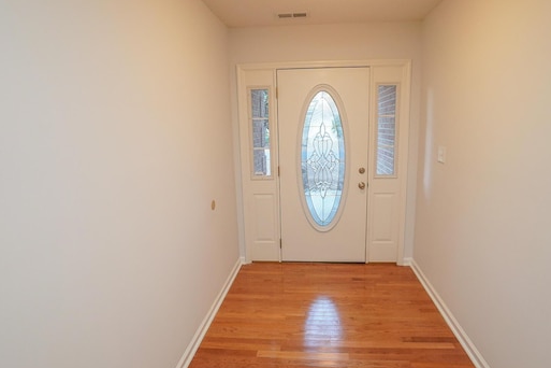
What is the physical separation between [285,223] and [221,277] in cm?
84

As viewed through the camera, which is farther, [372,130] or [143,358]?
[372,130]

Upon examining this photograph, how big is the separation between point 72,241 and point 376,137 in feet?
8.15

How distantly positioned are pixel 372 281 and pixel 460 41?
208 centimetres

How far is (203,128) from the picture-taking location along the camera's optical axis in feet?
7.05

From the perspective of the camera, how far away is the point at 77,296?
1.04 m

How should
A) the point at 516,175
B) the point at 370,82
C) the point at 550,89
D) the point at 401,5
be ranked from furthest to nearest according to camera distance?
1. the point at 370,82
2. the point at 401,5
3. the point at 516,175
4. the point at 550,89

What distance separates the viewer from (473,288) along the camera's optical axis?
1696mm

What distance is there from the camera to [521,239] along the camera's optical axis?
127 cm

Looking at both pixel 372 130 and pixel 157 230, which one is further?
pixel 372 130

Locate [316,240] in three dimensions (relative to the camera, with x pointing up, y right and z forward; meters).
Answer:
(-0.60, 0.45, 3.00)

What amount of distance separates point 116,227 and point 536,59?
76.6 inches

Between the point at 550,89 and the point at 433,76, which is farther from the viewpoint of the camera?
the point at 433,76

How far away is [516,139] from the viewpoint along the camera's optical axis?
1281 mm

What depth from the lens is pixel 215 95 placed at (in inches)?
94.0

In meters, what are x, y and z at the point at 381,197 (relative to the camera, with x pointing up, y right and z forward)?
(-0.13, 1.10, 2.81)

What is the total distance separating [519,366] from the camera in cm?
130

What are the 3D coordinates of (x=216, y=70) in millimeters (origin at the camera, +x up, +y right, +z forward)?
(960, -487, 2404)

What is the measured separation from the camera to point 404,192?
108 inches

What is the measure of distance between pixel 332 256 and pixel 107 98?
2.50m

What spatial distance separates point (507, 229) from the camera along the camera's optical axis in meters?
1.36

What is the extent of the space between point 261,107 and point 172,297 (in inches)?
73.3

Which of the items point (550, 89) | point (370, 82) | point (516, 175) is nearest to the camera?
point (550, 89)
